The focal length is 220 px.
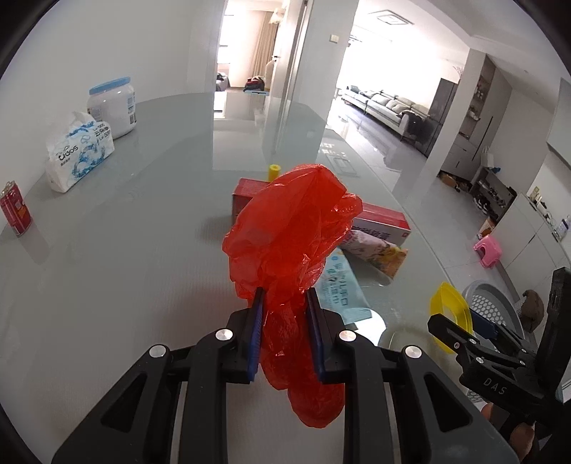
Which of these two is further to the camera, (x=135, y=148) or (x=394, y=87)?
(x=394, y=87)

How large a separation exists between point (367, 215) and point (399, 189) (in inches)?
88.04

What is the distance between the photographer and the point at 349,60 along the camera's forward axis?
14.600 ft

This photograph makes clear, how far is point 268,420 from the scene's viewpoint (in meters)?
0.125

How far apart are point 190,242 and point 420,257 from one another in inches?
12.27

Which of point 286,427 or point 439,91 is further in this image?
point 439,91

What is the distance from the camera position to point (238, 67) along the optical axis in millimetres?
4054

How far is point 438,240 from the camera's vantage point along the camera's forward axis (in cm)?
160.2

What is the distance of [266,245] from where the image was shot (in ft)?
0.371

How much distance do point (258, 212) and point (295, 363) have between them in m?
0.081

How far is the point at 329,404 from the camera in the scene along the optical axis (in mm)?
88

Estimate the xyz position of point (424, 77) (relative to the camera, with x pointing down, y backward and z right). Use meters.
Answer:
(-3.417, -2.950, 2.927)

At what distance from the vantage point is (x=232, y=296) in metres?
0.195

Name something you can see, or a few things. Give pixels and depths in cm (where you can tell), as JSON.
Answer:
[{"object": "glass table", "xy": [125, 257]}, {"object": "small yellow tube", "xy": [274, 172]}, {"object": "tissue pack", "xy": [78, 153]}, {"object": "blue lid", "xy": [110, 85]}, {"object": "pink stool", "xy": [487, 250]}, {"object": "crumpled red plastic bag", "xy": [293, 228], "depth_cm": 11.1}]

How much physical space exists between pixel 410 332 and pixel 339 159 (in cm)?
37.8

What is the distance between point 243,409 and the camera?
0.419 ft

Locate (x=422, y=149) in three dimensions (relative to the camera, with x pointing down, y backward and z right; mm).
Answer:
(-1732, -3383, 2631)

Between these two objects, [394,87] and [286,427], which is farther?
[394,87]
